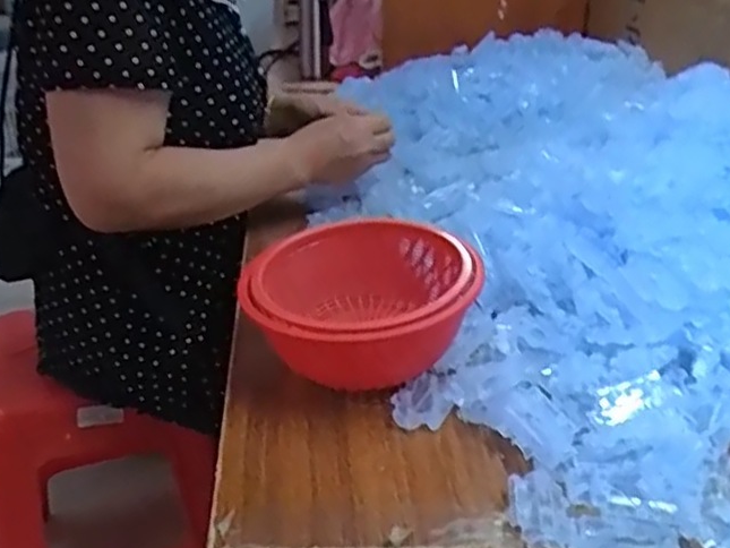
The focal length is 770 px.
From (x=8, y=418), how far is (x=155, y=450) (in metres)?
0.46

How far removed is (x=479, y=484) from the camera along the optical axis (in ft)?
1.79

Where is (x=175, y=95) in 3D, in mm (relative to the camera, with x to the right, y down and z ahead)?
(-193, -182, 792)

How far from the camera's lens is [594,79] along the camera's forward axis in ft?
3.87

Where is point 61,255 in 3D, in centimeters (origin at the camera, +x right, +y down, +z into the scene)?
(-34.4, -2.1, 87.4)

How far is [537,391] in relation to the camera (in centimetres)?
58.0

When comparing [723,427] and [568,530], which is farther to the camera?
[723,427]

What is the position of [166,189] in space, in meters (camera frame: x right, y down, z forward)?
(-0.203, -0.086, 0.792)

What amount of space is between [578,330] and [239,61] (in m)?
0.48

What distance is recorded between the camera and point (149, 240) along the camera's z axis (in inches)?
34.08

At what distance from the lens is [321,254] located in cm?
72.5

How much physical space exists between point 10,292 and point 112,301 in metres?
0.51

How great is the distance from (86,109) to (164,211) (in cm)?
12.7

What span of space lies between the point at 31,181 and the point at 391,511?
58.6 centimetres

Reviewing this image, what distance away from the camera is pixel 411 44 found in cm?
145.2

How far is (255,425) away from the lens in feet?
1.97

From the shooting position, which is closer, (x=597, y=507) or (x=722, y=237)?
(x=597, y=507)

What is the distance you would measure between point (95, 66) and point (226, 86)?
166 mm

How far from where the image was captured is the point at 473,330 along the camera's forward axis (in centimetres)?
67.3

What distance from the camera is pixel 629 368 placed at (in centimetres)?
58.3

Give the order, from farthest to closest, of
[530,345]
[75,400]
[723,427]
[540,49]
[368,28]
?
[368,28] > [540,49] > [75,400] > [530,345] > [723,427]

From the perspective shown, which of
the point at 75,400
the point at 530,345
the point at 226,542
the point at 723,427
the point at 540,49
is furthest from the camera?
the point at 540,49

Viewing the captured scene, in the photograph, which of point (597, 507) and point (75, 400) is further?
point (75, 400)
